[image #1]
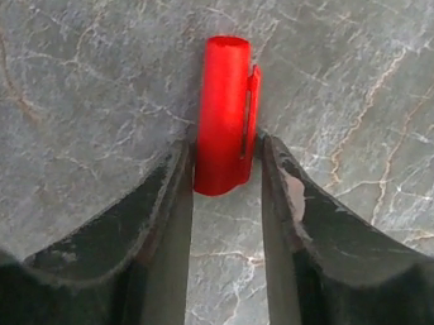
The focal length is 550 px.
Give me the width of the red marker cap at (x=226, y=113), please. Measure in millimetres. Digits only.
16
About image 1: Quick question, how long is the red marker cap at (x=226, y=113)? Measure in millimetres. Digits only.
42
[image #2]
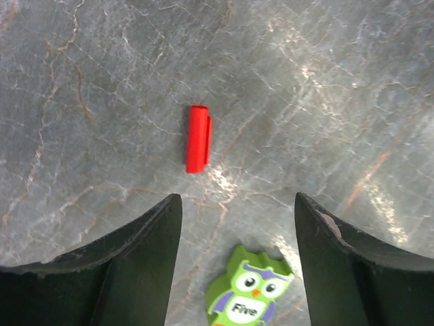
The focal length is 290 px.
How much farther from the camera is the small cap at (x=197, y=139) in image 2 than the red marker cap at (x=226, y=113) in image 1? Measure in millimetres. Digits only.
43
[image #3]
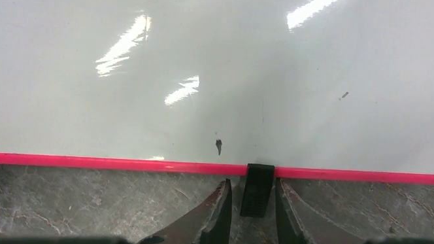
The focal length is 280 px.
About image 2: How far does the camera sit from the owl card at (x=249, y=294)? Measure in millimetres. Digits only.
221
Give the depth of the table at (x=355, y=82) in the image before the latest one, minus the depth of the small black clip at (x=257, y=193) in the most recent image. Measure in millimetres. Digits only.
59
